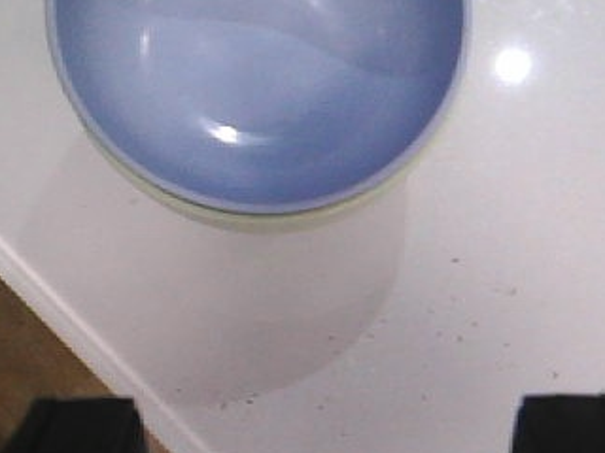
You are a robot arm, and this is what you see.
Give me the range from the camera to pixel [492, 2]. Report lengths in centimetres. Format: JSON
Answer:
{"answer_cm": 39}
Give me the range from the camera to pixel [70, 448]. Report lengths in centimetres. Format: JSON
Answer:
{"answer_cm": 10}
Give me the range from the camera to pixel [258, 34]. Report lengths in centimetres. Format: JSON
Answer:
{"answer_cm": 36}
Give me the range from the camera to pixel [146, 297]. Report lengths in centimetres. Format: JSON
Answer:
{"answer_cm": 34}
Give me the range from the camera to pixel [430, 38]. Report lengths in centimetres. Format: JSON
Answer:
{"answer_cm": 32}
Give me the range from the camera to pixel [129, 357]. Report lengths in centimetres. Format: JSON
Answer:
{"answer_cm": 33}
